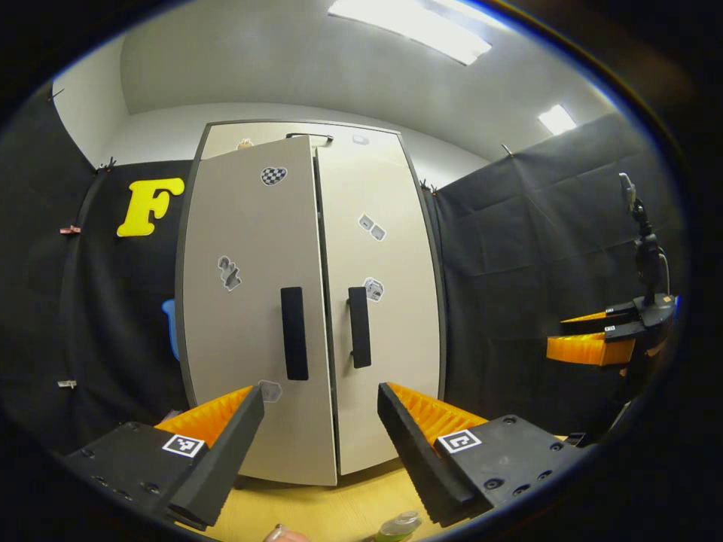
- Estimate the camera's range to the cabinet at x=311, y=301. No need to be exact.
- 0.31 meters or so.
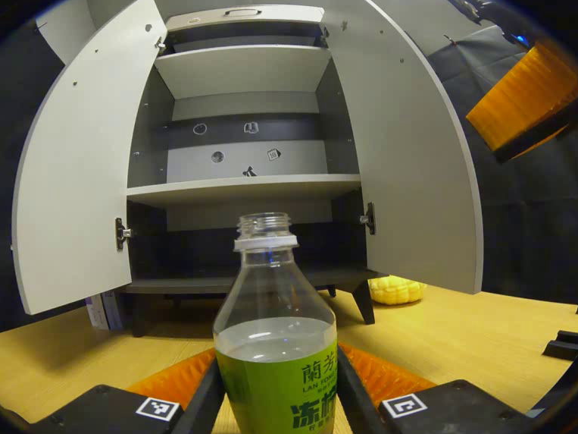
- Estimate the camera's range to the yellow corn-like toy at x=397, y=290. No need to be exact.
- 0.51 meters or so.
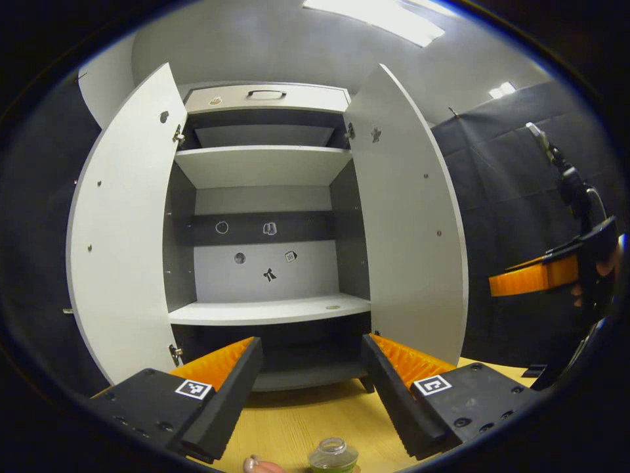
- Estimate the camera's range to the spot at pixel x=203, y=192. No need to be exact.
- 0.66 meters or so.
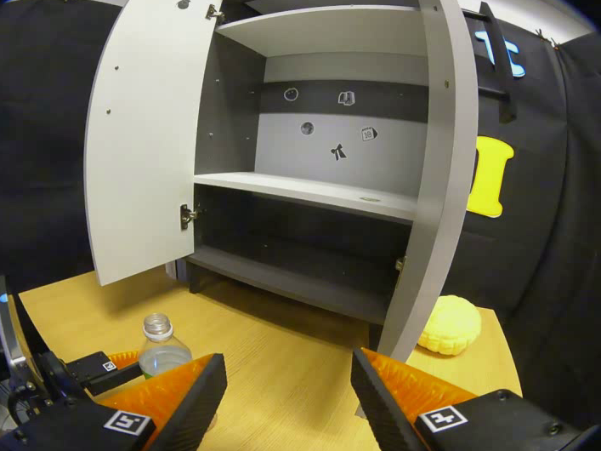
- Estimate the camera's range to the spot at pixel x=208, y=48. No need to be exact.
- 0.48 meters or so.
